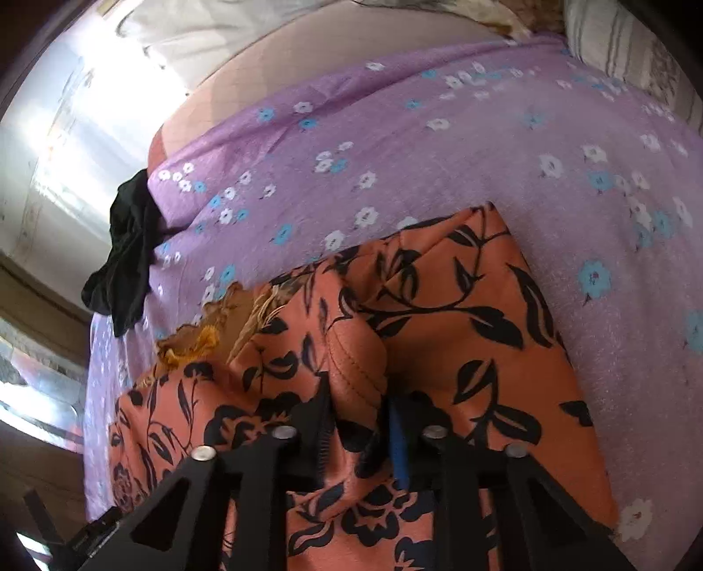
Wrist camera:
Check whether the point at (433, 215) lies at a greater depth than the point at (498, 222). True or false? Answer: true
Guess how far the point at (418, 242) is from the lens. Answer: roughly 14.0 cm
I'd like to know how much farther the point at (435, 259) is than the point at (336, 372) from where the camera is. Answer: roughly 2.9 cm
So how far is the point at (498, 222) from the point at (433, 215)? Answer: roughly 5.2 cm
